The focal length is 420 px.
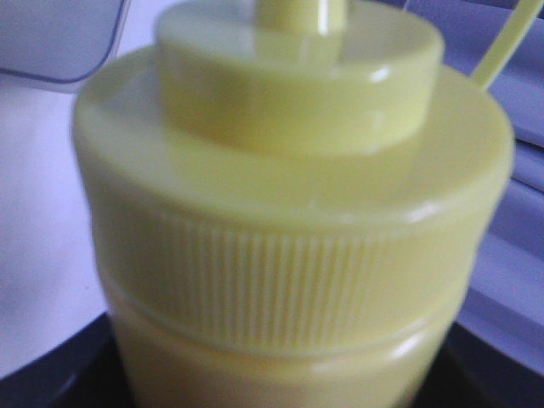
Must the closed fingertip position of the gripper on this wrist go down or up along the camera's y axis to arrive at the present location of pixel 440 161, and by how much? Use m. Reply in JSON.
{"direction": "up", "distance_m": 0.038}

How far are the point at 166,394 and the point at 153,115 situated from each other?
4.4 centimetres

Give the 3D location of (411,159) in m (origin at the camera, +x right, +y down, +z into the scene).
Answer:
(0.023, -0.006, 0.068)

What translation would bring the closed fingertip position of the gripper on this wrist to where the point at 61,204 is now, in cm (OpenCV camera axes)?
(-11.8, -2.6, 11.6)

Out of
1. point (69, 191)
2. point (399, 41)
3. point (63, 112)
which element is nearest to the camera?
point (399, 41)

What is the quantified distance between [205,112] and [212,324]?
31 millimetres

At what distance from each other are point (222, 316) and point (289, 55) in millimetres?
41

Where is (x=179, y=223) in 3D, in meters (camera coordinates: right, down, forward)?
(-0.009, 0.003, 0.044)

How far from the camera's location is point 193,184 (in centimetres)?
4.8

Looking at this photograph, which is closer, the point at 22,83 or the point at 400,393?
the point at 400,393

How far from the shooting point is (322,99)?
0.194 feet

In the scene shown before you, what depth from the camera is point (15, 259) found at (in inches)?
8.80

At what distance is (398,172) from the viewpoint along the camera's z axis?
0.06 meters

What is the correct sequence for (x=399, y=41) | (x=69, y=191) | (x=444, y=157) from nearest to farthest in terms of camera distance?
(x=444, y=157) → (x=399, y=41) → (x=69, y=191)

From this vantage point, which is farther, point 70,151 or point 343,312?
point 70,151

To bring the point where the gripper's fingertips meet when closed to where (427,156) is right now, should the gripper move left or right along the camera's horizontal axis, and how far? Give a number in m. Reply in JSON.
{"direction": "right", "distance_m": 0.025}

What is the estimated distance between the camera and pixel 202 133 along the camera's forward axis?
0.203 feet

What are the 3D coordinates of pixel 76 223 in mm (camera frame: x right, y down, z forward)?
(-114, 18, 248)

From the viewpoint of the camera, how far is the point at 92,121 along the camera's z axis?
66 millimetres

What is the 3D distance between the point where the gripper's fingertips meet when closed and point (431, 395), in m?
0.06

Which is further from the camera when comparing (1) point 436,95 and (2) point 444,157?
(1) point 436,95

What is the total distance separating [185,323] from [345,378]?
2.5 centimetres

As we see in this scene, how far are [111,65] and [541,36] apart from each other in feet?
2.91

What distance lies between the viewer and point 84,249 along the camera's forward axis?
262 millimetres

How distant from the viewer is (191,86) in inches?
2.57

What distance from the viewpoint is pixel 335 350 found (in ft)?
0.20
